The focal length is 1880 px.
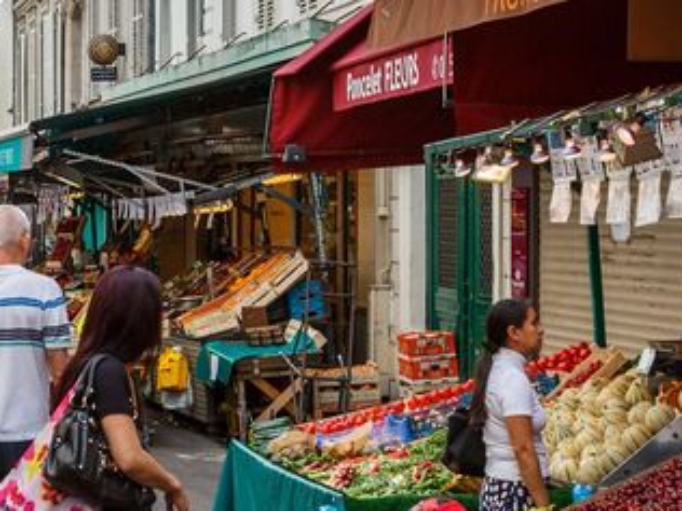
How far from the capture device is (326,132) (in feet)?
40.2

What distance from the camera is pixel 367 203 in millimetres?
20028

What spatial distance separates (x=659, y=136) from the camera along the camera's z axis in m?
9.02

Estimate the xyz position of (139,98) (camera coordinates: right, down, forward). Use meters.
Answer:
(-1.94, -1.51, 18.00)

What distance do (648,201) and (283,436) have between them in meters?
2.81

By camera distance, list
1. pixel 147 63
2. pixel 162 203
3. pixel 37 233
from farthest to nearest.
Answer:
pixel 37 233 → pixel 147 63 → pixel 162 203

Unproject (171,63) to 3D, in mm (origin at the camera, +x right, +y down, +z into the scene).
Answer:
(-2681, -3043, 29725)

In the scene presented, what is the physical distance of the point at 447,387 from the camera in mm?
11791

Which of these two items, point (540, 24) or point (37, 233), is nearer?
point (540, 24)

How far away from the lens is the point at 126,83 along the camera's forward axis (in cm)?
3000

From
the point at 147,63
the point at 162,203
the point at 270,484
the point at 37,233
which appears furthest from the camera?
the point at 37,233

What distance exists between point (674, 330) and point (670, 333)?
0.07 m

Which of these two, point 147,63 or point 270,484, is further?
point 147,63

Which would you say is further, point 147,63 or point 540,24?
point 147,63

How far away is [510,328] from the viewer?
25.7 feet

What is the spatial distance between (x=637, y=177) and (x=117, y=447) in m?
4.32

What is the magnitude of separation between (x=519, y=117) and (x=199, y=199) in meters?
6.33

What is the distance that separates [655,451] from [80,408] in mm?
4466

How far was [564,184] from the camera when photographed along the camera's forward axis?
1024 centimetres

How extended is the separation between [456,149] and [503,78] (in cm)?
49

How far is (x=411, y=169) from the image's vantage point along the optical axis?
18.4m

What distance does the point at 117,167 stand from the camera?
20202 millimetres

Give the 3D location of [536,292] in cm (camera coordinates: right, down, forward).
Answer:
(157, 30, 1548)
